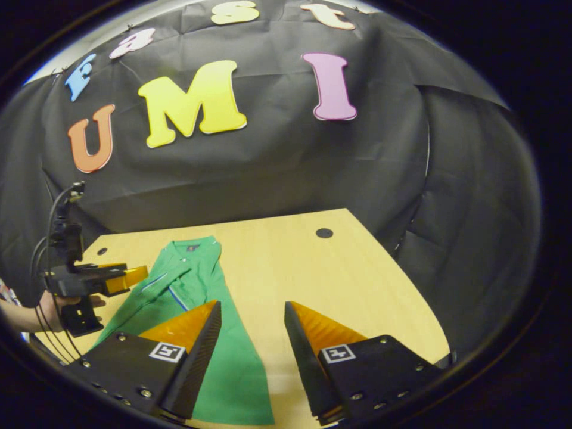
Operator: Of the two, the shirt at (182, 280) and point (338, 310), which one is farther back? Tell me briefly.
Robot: the shirt at (182, 280)
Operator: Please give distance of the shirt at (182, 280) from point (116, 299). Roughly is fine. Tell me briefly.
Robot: That's roughly 21 cm.
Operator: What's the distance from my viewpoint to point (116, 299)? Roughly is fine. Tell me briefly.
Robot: Its depth is about 28 cm.
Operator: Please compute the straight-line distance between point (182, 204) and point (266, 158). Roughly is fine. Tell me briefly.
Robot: The distance is about 35 cm.
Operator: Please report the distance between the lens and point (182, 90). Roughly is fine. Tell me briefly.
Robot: The camera is 43 cm from point (182, 90).
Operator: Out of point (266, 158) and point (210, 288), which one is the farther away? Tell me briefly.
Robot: The farther one is point (266, 158).
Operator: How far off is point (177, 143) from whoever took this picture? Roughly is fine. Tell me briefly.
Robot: Roughly 51 cm from the viewpoint.
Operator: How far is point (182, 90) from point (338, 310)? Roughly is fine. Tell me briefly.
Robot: Roughly 80 cm.
